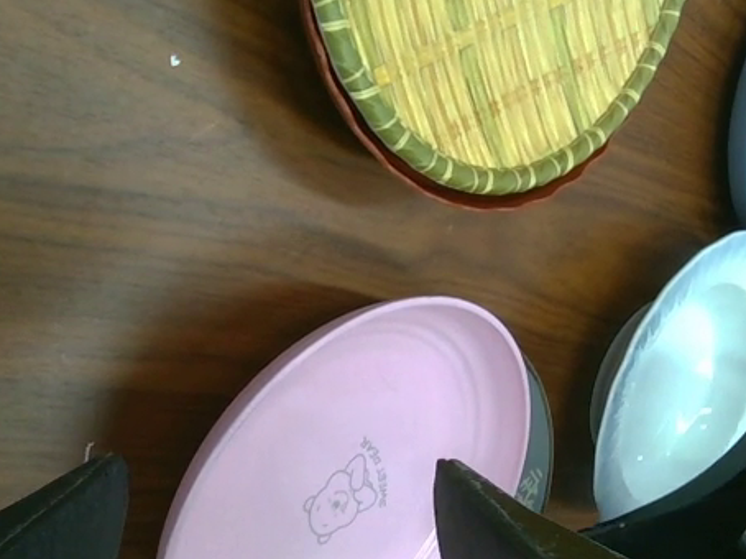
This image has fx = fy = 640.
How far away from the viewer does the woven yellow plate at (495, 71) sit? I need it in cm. 23.4
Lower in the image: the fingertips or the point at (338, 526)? the point at (338, 526)
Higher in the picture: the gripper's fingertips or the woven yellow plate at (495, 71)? the woven yellow plate at (495, 71)
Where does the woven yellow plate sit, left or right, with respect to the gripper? right
